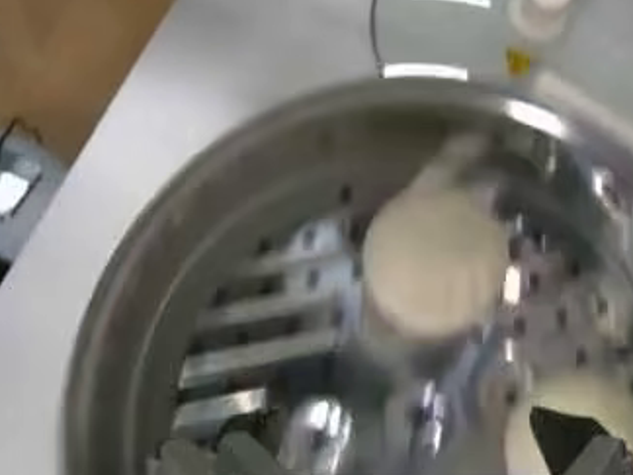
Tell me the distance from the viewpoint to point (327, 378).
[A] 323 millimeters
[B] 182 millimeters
[A]
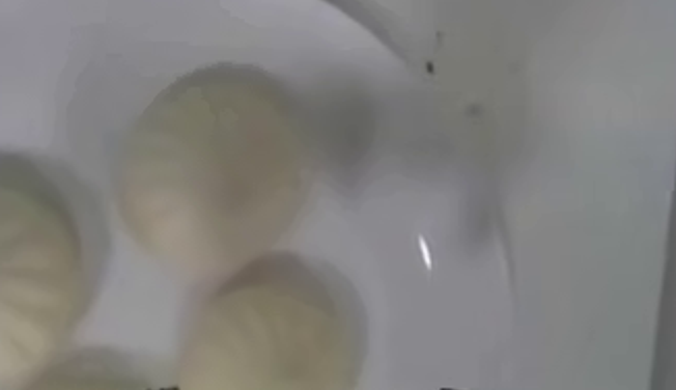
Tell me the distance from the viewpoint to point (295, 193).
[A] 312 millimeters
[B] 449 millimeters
[A]
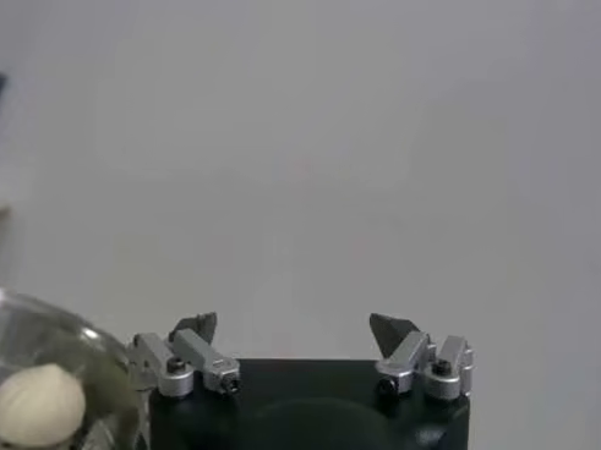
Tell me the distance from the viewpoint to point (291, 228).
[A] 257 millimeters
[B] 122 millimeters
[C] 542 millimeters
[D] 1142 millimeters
[C]
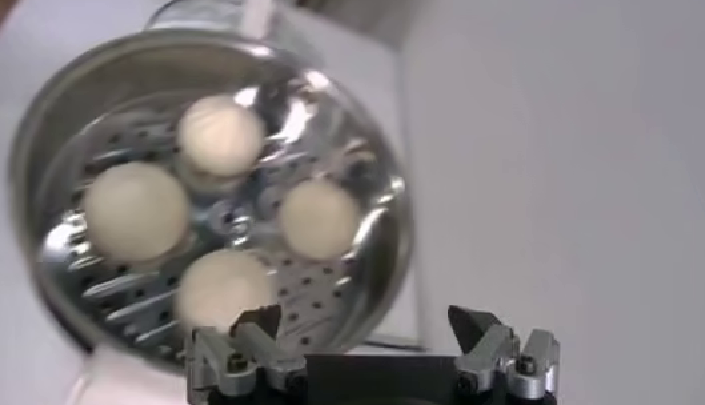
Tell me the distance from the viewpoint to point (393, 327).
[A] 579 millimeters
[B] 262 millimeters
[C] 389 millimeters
[A]
